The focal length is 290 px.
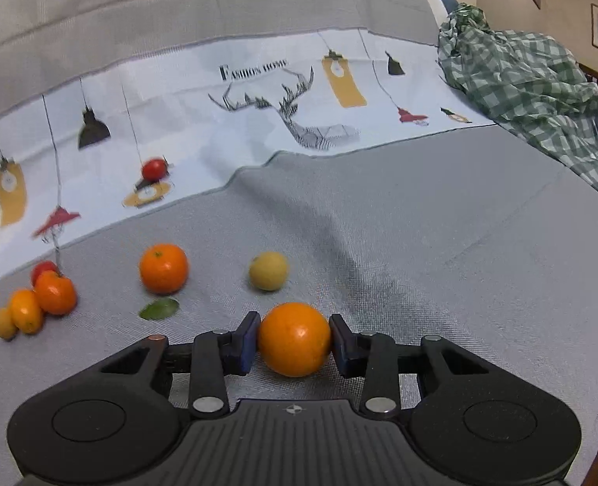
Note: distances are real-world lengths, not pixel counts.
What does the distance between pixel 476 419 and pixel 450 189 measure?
12.15 inches

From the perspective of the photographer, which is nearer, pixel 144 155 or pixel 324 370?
pixel 324 370

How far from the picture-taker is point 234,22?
0.409 meters

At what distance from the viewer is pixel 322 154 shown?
361mm

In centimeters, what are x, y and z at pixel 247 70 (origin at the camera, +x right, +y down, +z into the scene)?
(-8.9, -30.4, 44.6)

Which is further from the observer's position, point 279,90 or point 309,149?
point 279,90

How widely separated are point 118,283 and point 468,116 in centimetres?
71.6

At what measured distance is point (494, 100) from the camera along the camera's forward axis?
20.56 inches

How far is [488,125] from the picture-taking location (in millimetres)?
519

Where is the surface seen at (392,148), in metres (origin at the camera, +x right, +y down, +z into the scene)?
(0.133, -0.134, 0.387)

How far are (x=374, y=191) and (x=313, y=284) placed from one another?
0.137 meters

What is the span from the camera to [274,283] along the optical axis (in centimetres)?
19.4

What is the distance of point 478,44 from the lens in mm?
564

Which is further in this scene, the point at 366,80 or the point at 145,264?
the point at 366,80

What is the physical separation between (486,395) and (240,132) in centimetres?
39.6

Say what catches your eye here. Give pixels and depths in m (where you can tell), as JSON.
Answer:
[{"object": "orange", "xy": [294, 339], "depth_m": 0.115}, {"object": "printed white cloth", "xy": [259, 106], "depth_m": 0.416}, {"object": "yellow-green fruit", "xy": [269, 270], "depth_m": 0.194}, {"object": "green checked cloth", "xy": [533, 90]}, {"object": "green leaf", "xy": [159, 308], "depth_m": 0.188}]

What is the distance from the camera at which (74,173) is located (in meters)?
0.330

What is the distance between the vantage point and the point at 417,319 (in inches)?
6.59
